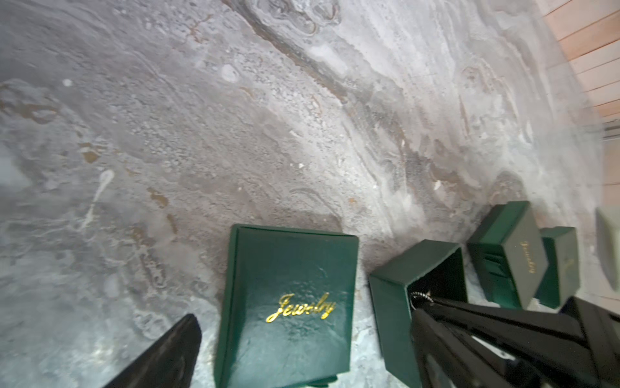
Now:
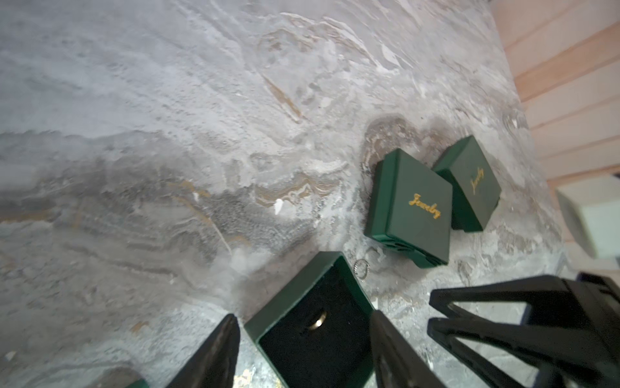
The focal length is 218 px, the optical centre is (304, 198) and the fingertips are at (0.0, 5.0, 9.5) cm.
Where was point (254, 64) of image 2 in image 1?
[457, 82]
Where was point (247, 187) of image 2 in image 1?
[427, 158]
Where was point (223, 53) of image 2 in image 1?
[445, 63]
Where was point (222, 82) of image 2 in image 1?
[439, 81]
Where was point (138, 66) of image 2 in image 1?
[406, 42]
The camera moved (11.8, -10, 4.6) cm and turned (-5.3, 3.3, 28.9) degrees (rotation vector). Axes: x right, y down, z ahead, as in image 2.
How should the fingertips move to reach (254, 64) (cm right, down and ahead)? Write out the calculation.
Same point in image 1: (457, 82)
Lens distortion: small
Without the rotation = (457, 82) rotated by (5.3, -3.3, -28.9) degrees = (367, -1)
Parallax in x = 367 - 254 = 113 px
Pixels from centre = 367 - 304 = 63 px
Depth = (focal length * move right - pixels from centre * move ahead) / parallax = (218 * 11.8 - 63 * 4.6) / 113 = (2572.4 - 289.8) / 113 = 2282.6 / 113 = 20.2 cm
Right of the camera ≈ -4.6 cm
Down from the camera ≈ -11.6 cm
From the fingertips = (right, down, depth) - fingertips = (-4.6, -11.6, 20.2) - (0.0, 5.0, 9.5) = (-4.6, -16.6, 10.7) cm
Would the fingertips close on that exact spot? no
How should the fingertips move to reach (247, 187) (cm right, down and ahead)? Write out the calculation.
Same point in image 1: (427, 158)
Lens distortion: small
Without the rotation = (427, 158) rotated by (5.3, -3.3, -28.9) degrees = (376, 87)
Parallax in x = 376 - 247 = 129 px
Pixels from centre = 376 - 304 = 72 px
Depth = (focal length * move right - pixels from centre * move ahead) / parallax = (218 * 11.8 - 72 * 4.6) / 129 = (2572.4 - 331.2) / 129 = 2241.2 / 129 = 17.4 cm
Right of the camera = (x - centre x) * depth / focal length = (247 - 304) * 17.4 / 218 = -4.5 cm
Down from the camera = (y - centre y) * depth / focal length = (187 - 198) * 17.4 / 218 = -0.9 cm
From the fingertips = (right, down, depth) - fingertips = (-4.5, -0.9, 17.4) - (0.0, 5.0, 9.5) = (-4.5, -5.9, 7.9) cm
Would the fingertips close on that exact spot? no
